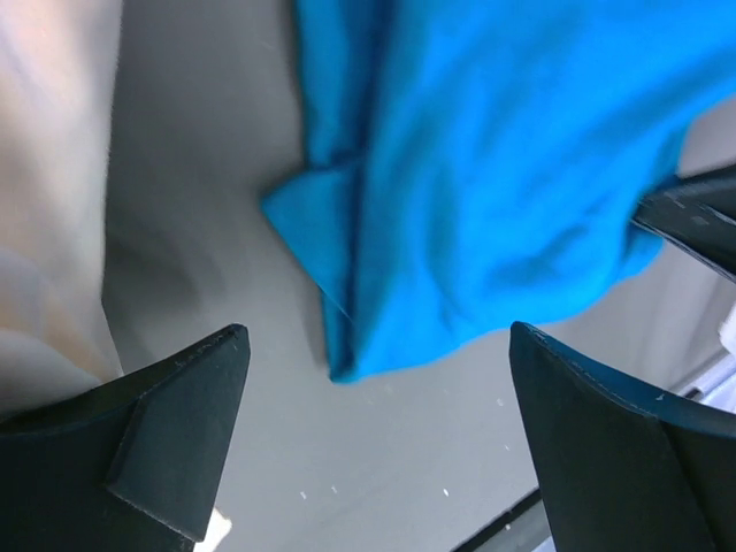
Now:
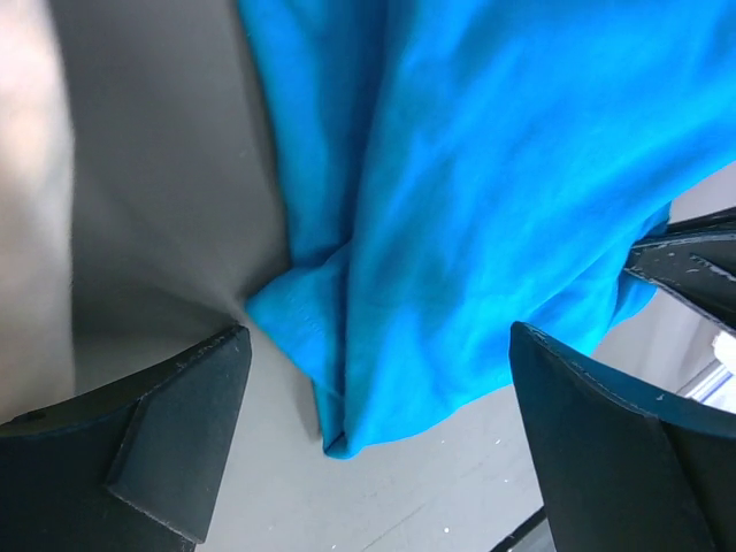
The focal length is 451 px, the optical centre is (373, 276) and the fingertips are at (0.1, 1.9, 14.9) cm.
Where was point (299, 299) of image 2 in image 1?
[313, 204]
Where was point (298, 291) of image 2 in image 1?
[312, 195]
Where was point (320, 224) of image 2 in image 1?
[336, 125]
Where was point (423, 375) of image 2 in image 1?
[430, 300]
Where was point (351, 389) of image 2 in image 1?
[360, 306]
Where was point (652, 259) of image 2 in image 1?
[662, 211]
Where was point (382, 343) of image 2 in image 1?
[390, 263]
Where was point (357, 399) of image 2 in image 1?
[365, 318]
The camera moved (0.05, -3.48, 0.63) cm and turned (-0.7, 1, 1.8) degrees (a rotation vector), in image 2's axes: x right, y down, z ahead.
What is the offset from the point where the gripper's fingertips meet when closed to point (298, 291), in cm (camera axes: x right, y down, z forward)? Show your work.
Match in image 1: (312, 195)
Lens distortion: small
With the camera's turn undone = (312, 195) rotated by (0.7, -1, -1.8) degrees = (301, 191)
Disparity in y = 191 - 291 = -100 px
Pixels from centre = 191 - 276 = -85 px
Depth = (focal length * move down - pixels from centre * move ahead) / disparity = (451 * (-3.48) - (-85) * 0.63) / (-100) = (-1569.48 - (-53.55)) / (-100) = -1515.93 / (-100) = 15.2 cm
Right of the camera = (x - centre x) * depth / focal length = (298 - 373) * 15.2 / 451 = -2.5 cm
Down from the camera = (y - centre y) * depth / focal length = (291 - 276) * 15.2 / 451 = 0.5 cm
From the fingertips = (right, down, depth) - fingertips = (-2.5, 0.5, 15.2) - (0.1, 1.9, 14.9) = (-2.6, -1.4, 0.3) cm
Is that point where the fingertips would close? maybe
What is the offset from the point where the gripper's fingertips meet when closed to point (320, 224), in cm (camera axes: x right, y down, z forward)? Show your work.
Match in image 1: (336, 125)
Lens distortion: small
With the camera's turn undone = (336, 125) rotated by (0.7, -1, -1.8) degrees = (323, 120)
Disparity in y = 120 - 224 = -104 px
Pixels from centre = 120 - 276 = -156 px
Depth = (focal length * move down - pixels from centre * move ahead) / disparity = (451 * (-3.48) - (-156) * 0.63) / (-104) = (-1569.48 - (-98.28)) / (-104) = -1471.2 / (-104) = 14.1 cm
Right of the camera = (x - centre x) * depth / focal length = (320 - 373) * 14.1 / 451 = -1.7 cm
Down from the camera = (y - centre y) * depth / focal length = (224 - 276) * 14.1 / 451 = -1.6 cm
From the fingertips = (right, down, depth) - fingertips = (-1.7, -1.6, 14.1) - (0.1, 1.9, 14.9) = (-1.8, -3.5, -0.8) cm
Is that point where the fingertips would close? no
